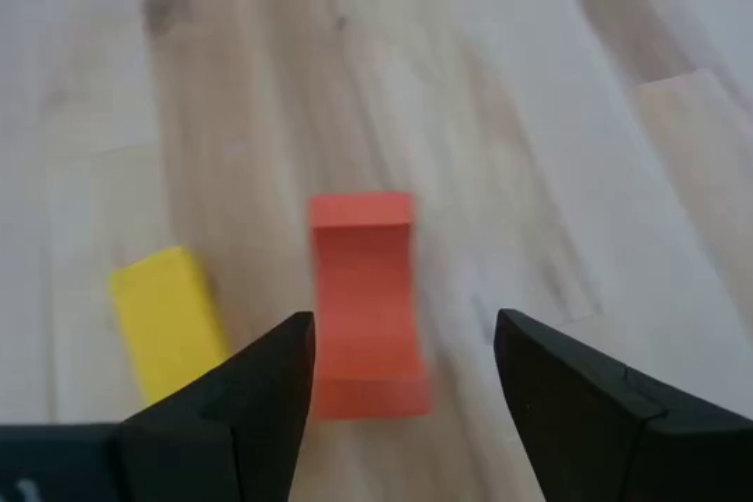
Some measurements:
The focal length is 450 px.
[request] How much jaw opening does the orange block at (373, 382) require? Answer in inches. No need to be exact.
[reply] 1 inch
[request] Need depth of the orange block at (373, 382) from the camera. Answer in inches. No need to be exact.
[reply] 5 inches
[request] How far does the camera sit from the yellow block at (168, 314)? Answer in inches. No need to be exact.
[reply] 5 inches
